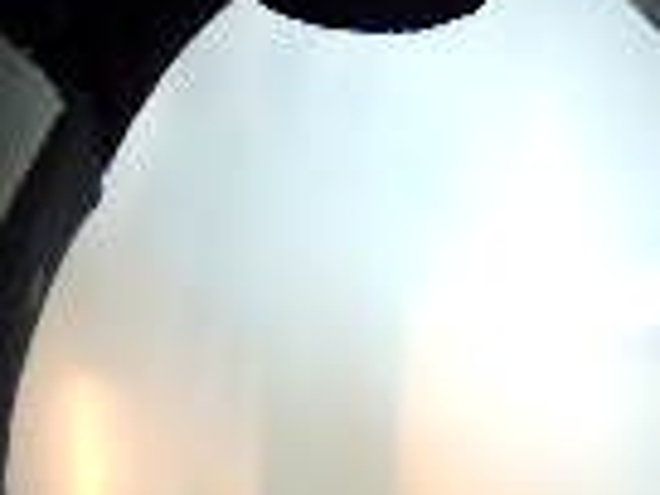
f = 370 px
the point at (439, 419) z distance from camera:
19 centimeters
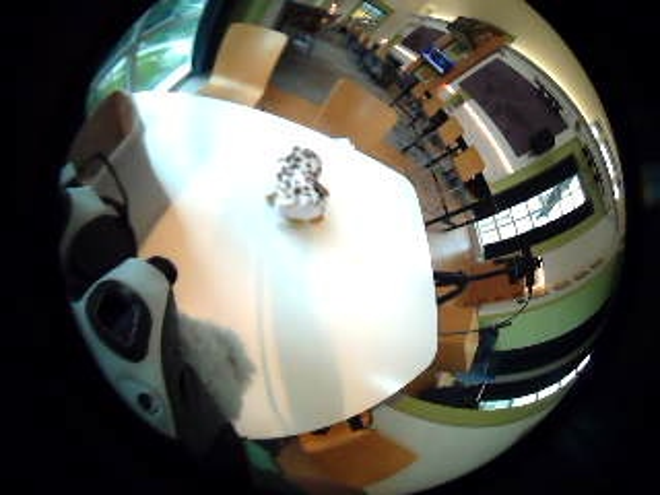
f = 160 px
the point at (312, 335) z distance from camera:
25 centimeters
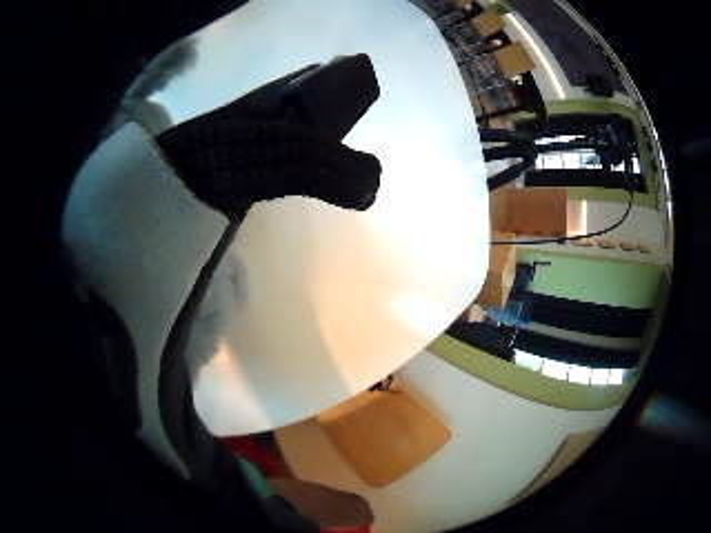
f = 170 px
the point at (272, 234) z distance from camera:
9 centimeters
